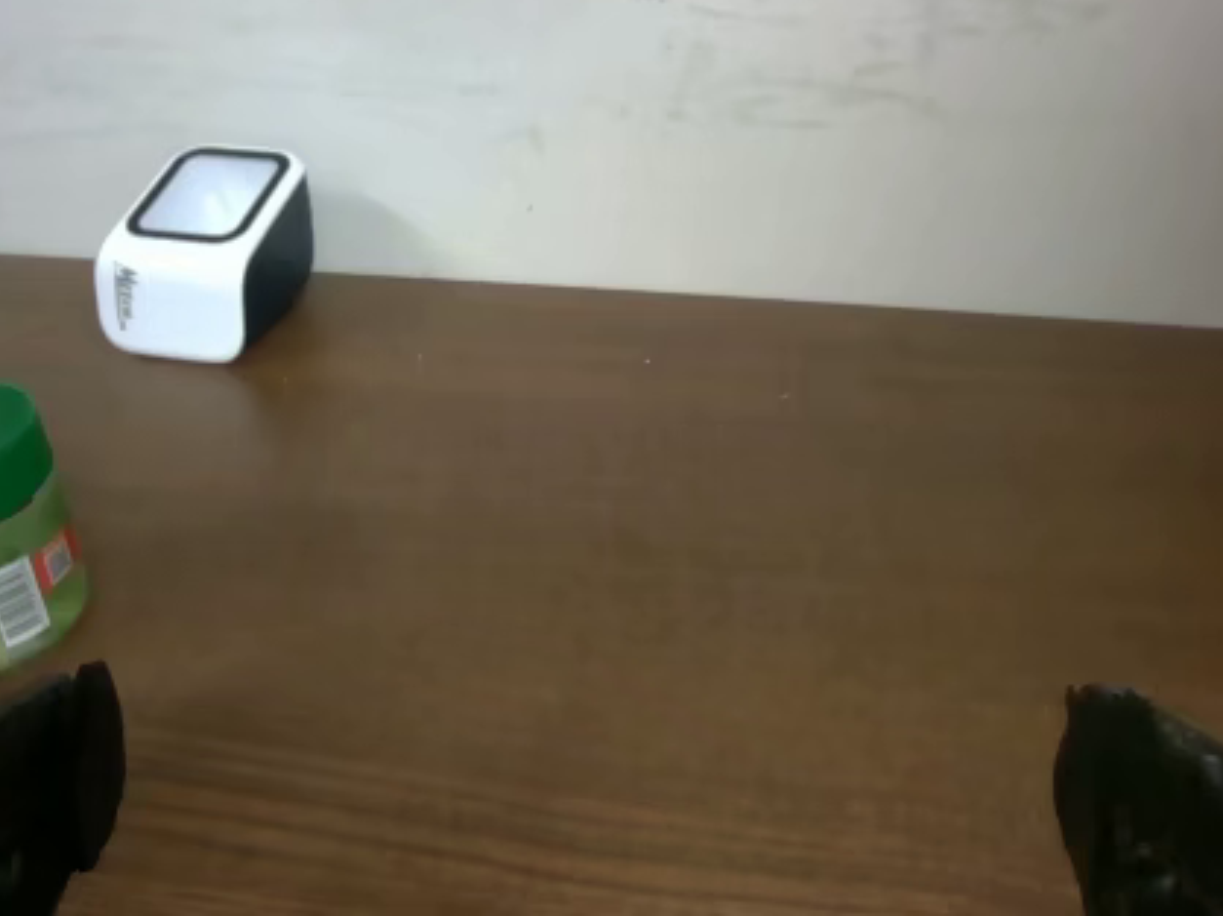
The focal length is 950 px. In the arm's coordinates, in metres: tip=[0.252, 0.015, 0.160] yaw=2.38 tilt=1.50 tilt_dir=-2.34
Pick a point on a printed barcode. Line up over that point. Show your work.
Printed barcode: pixel (19, 607)
Where the gripper would land: below the image
Gap right in the image ≈ -0.185 m
Gap up in the image ≈ 0.178 m
Image right, in the arm's axes = (cos(yaw), sin(yaw)) = (cos(2.38), sin(2.38)) = (-0.724, 0.690)
Image up, in the arm's axes = (-sin(yaw), cos(yaw)) = (-0.690, -0.724)
Move = gap right * image right + gap up * image up = -0.185 * (-0.724, 0.690) + 0.178 * (-0.690, -0.724) = (0.011, -0.257) m
Goal = tip + move = (0.252, 0.015) + (0.011, -0.257) = (0.263, -0.242) m
Distance to move = sqrt(0.011^2 + (-0.257)^2) = 0.257 m
Already lined up (within 0.02 m)? 0.257 >= 0.02, so no
